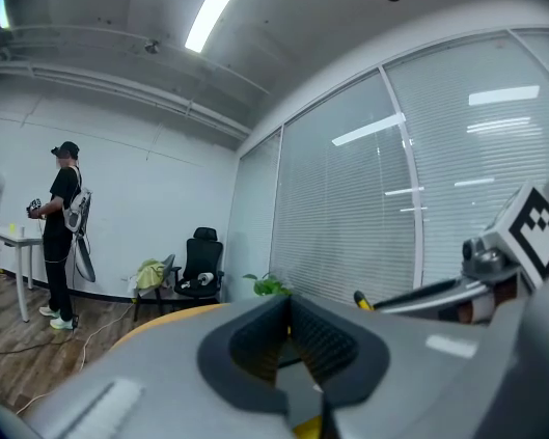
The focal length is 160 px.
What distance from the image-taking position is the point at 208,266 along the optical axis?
203.3 cm

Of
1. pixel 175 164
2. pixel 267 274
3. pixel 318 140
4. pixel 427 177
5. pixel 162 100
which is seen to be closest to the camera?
pixel 427 177

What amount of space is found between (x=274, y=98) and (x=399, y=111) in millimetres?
1832

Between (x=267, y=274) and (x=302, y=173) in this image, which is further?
(x=267, y=274)

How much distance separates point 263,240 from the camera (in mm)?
1490

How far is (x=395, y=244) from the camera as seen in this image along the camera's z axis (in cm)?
61.6

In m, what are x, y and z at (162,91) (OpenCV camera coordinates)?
(-1.451, -1.610, 1.416)

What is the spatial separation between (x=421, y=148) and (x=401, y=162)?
130 millimetres

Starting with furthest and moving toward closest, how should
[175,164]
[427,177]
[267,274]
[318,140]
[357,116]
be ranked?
[175,164], [267,274], [318,140], [357,116], [427,177]

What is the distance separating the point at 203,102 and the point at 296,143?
2.003 m

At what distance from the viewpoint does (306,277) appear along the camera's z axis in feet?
3.331

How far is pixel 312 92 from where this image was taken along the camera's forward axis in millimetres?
1246

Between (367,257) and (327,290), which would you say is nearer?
(367,257)

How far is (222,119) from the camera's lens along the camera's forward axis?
6.445ft

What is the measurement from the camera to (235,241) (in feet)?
6.573

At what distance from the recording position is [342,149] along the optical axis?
935mm

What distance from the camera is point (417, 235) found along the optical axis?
20.92 inches

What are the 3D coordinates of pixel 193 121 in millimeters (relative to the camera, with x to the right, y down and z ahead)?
(-1372, -1624, 2216)

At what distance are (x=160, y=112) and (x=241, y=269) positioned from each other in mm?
2679

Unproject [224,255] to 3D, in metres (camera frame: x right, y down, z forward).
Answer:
(-0.733, 0.534, 2.226)

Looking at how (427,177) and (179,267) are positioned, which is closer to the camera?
(427,177)

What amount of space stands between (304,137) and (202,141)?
6.159 feet

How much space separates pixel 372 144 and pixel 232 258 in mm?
1893
